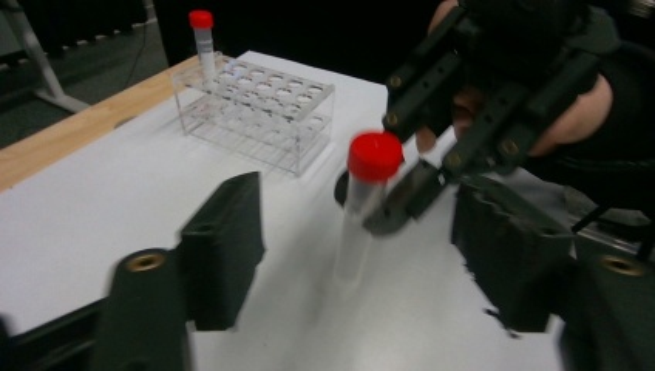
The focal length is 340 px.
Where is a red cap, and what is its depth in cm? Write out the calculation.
Position in the image: (376, 146)
Edge pixels: (349, 156), (402, 156)
Span in the image = 402 − 349 = 53 px
Real span ≈ 2.1 cm
Depth = focal length × real span / span in the image = 340 × 2.1 / 53 = 13.5 cm
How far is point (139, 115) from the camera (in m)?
0.41
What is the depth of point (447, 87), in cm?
17.6
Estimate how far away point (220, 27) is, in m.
1.39
